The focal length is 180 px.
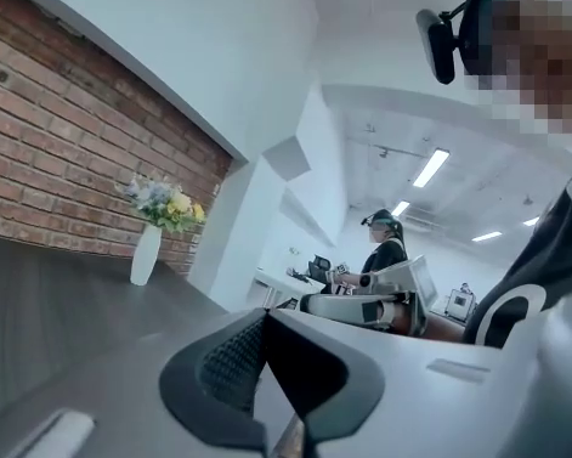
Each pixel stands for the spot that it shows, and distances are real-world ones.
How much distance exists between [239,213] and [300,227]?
1453 mm

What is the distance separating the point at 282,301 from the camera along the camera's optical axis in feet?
7.65

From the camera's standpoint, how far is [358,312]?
0.557ft

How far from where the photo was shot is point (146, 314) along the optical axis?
14.77 inches

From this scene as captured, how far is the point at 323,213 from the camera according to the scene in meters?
2.53

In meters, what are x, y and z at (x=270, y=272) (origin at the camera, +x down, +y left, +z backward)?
(0.365, 0.128, -1.492)

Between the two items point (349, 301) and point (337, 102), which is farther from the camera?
point (337, 102)

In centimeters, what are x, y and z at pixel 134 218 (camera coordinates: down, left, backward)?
(-4.1, 59.5, -57.7)

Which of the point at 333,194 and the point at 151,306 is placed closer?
the point at 151,306

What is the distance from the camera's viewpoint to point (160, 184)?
451 mm

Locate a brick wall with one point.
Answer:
(21,136)

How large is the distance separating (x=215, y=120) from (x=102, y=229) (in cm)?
62.5

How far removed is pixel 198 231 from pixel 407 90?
1.42 meters

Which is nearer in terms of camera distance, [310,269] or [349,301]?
[349,301]

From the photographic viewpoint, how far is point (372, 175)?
11.103 ft

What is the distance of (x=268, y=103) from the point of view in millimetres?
944

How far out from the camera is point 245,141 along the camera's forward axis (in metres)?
0.87

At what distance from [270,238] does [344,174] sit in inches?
90.99
